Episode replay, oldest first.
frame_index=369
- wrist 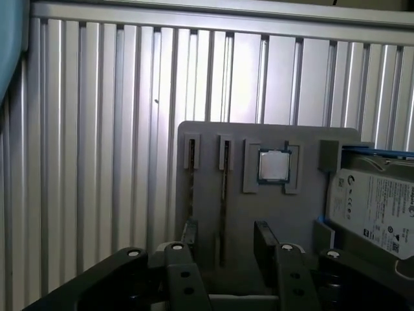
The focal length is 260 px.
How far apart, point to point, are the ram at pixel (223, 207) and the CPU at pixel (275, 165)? Roughly 7 centimetres.
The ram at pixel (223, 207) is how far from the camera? Roughly 29 centimetres.
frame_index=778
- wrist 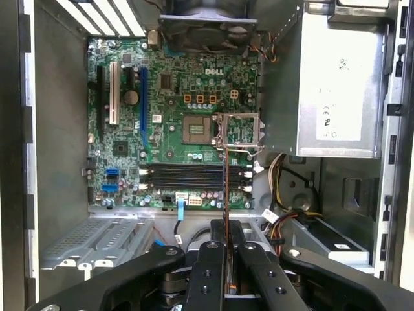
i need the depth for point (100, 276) Roughly 9 centimetres.
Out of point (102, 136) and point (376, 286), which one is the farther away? Point (102, 136).
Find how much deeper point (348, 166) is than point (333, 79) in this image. Roughly 7 centimetres.
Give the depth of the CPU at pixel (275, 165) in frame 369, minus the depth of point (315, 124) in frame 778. 4 centimetres.
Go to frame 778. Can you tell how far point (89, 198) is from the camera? Roughly 38 centimetres.
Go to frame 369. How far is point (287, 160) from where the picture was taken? Roughly 28 centimetres.
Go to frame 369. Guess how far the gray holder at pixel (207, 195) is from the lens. Roughly 29 centimetres.
